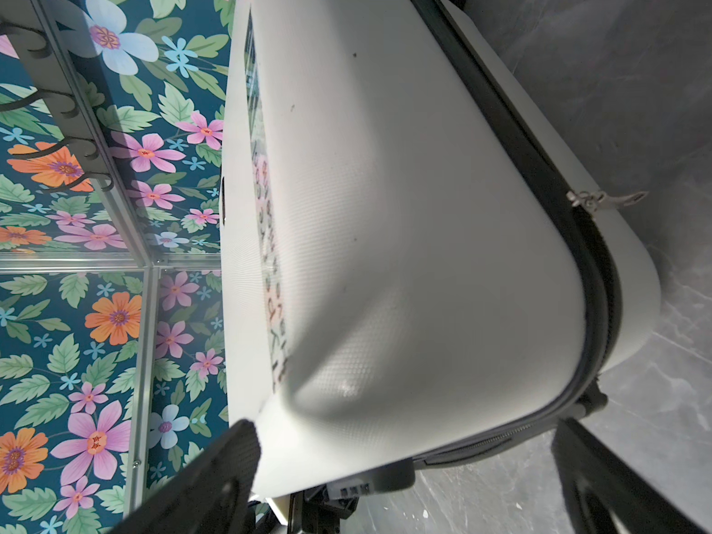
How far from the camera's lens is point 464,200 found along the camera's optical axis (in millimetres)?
96

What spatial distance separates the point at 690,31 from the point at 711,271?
0.13 metres

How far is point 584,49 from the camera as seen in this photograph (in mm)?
198

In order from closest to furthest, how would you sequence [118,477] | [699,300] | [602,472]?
1. [602,472]
2. [699,300]
3. [118,477]

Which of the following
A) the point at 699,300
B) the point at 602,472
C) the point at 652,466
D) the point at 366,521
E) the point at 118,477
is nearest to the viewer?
the point at 602,472

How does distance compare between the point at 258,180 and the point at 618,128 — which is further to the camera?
the point at 618,128

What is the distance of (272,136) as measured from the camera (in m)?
0.13

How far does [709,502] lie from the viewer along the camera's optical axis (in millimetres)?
142

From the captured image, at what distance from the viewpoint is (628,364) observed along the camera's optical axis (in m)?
0.18

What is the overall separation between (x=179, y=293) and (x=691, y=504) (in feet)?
3.33

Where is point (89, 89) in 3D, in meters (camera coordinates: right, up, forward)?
(-0.335, 0.215, 0.445)

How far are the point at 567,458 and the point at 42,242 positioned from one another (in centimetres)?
100.0

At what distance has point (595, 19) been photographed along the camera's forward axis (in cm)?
19.1

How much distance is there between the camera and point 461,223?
0.303ft

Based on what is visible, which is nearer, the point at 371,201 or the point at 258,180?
the point at 371,201

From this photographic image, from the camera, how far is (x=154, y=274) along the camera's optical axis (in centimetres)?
88.6

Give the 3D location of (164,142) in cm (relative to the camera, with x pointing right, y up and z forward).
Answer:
(-30.1, 19.0, 54.2)

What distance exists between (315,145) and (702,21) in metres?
0.23

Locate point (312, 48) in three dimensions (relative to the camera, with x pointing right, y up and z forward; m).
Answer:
(-0.016, 0.080, 0.122)

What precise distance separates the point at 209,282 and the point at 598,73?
3.189 ft

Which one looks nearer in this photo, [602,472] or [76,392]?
[602,472]

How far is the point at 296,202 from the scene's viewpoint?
113 mm

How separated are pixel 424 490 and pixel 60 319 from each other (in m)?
0.88
